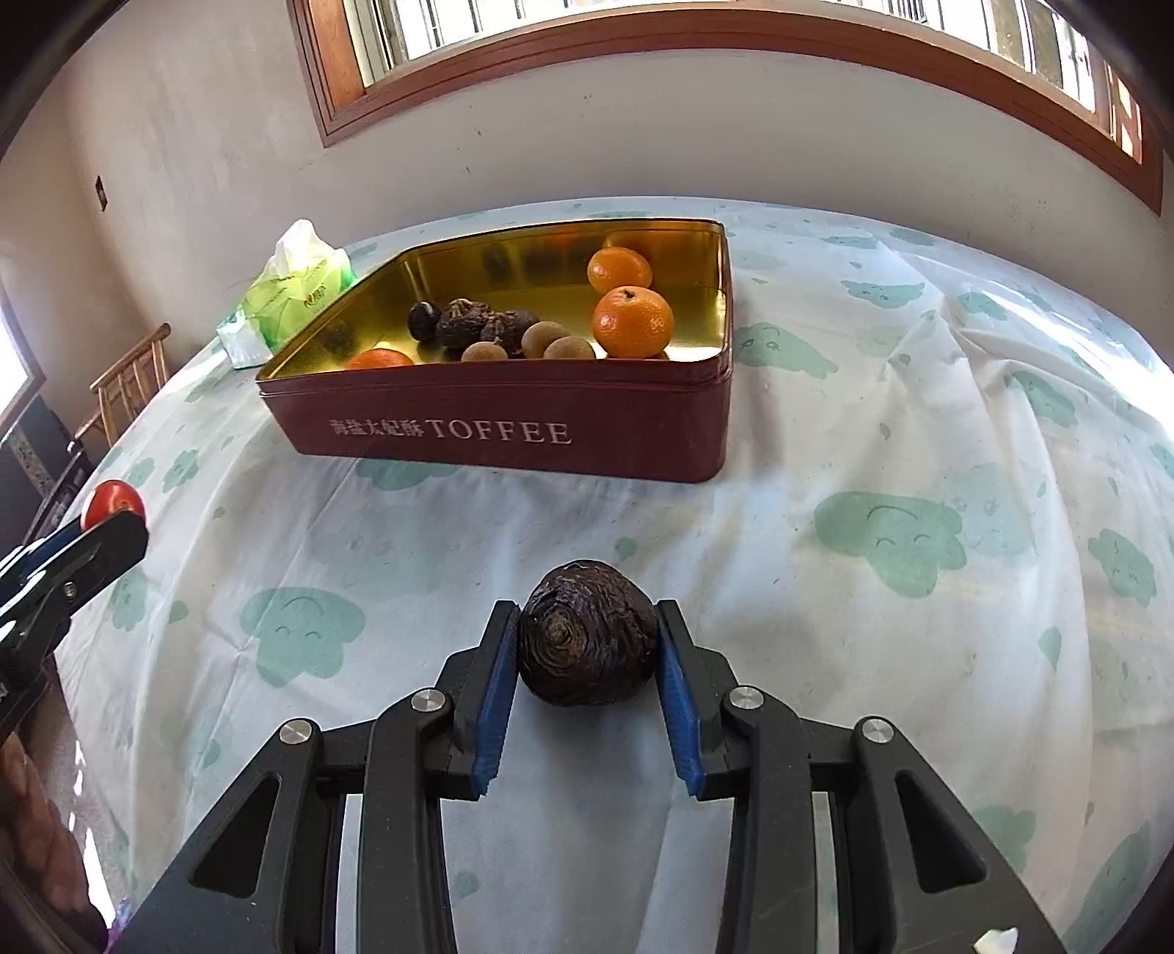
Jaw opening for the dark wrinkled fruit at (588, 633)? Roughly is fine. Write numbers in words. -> four centimetres
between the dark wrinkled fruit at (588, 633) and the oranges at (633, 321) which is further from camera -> the oranges
